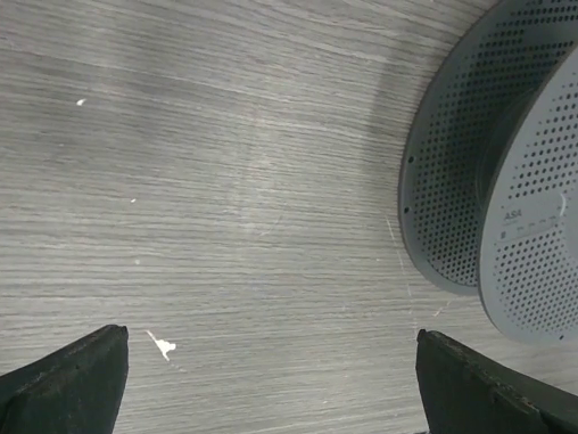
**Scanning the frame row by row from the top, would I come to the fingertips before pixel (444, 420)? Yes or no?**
Yes.

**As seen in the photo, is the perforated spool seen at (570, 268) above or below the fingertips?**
The perforated spool seen at (570, 268) appears above the fingertips in the photo.

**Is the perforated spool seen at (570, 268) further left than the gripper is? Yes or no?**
no

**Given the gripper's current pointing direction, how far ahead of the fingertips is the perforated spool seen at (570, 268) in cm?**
9.5cm along the approach axis.

